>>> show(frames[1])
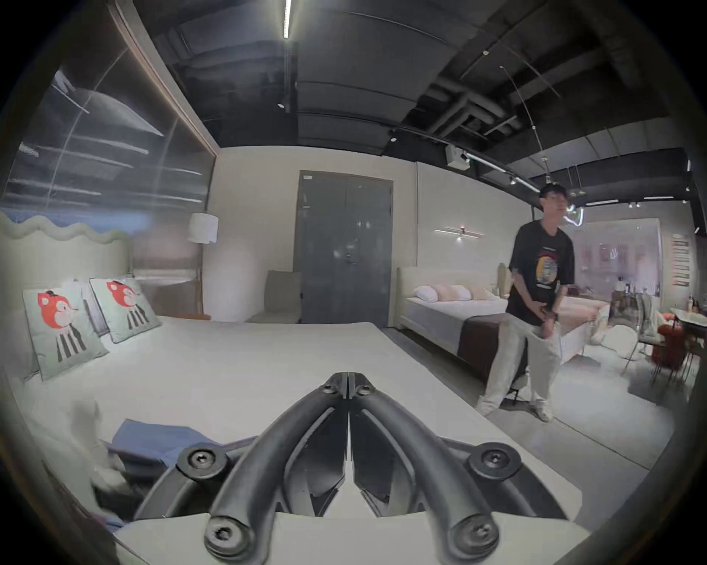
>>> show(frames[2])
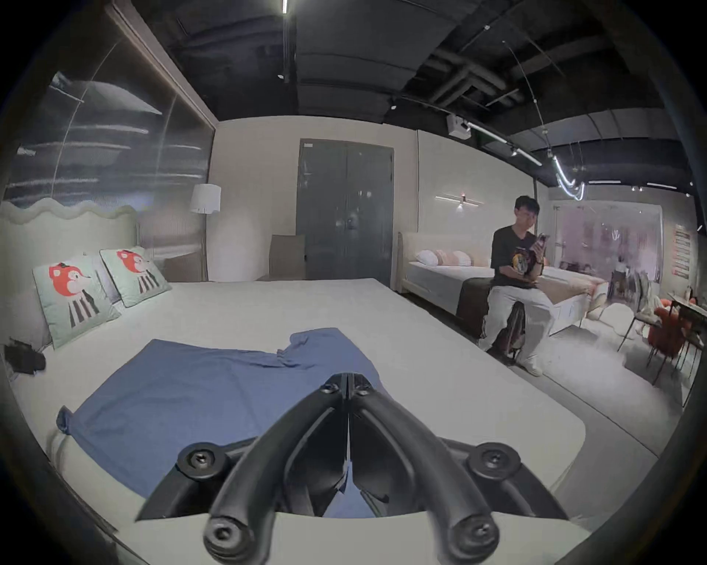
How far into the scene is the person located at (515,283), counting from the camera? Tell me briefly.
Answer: 123 cm or so.
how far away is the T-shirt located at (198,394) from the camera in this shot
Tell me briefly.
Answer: Roughly 30 cm from the viewpoint.
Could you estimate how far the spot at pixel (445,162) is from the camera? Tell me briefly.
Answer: Around 303 cm.
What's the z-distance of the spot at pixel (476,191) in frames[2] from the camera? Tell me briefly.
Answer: Maybe 326 cm.
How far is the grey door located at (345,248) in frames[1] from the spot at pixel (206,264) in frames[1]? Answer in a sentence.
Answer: I get 202 cm.
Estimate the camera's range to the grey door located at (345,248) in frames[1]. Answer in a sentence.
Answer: That's 296 cm.
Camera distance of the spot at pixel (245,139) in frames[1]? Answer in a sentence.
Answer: That's 248 cm.
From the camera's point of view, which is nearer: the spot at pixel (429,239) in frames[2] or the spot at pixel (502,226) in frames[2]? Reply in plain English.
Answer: The spot at pixel (429,239) in frames[2], by the look of it.
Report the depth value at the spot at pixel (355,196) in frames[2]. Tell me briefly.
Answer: 289 cm, roughly.
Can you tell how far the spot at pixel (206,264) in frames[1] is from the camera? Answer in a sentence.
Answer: The camera is 248 cm from the spot at pixel (206,264) in frames[1].
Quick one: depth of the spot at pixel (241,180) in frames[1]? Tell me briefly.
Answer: Estimated at 254 cm.
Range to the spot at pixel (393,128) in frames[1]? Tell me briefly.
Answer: 219 cm from the camera.
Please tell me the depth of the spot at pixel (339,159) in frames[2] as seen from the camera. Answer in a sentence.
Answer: That's 272 cm.
